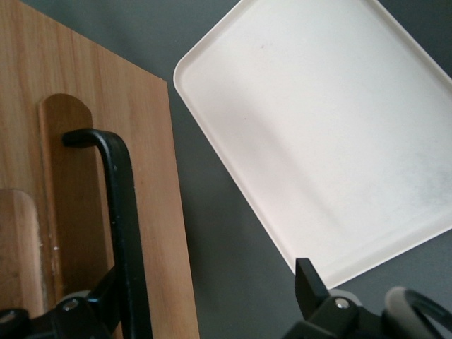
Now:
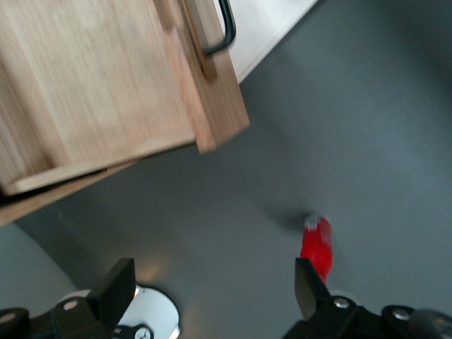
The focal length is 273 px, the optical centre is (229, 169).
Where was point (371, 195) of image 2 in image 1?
out of view
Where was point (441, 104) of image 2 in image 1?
out of view
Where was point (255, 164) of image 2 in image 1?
out of view
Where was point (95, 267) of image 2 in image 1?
out of view
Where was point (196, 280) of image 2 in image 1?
out of view
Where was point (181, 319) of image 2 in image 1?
out of view
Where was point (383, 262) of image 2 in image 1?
out of view
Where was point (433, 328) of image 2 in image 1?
on the gripper
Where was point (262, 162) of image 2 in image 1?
out of view
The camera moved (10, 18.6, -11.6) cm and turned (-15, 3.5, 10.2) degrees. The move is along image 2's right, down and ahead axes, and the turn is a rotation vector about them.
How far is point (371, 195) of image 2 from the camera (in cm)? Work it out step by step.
In image 1: out of view, so can't triangulate
Estimated depth ~ 49.2 cm
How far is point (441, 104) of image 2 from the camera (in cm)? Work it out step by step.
In image 1: out of view, so can't triangulate
Estimated depth ~ 41.7 cm
